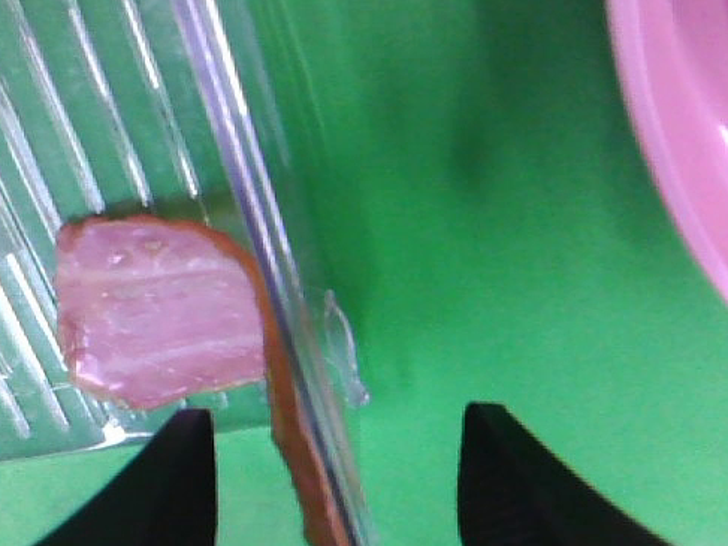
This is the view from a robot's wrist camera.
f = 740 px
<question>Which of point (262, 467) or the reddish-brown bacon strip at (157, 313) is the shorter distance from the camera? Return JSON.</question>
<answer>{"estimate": "reddish-brown bacon strip at (157, 313)"}</answer>
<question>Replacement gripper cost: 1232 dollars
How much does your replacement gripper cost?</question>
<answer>The replacement gripper costs 1232 dollars.</answer>
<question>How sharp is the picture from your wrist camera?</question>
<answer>The picture is rather soft and slightly blurry.</answer>
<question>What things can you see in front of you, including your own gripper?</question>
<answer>clear ribbed tray, meat slice, pink curved-edge object, green surface, black gripper fingers</answer>
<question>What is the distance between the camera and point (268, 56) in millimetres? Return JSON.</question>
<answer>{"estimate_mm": 144}</answer>
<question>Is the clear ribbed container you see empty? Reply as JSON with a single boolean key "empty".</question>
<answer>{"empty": false}</answer>
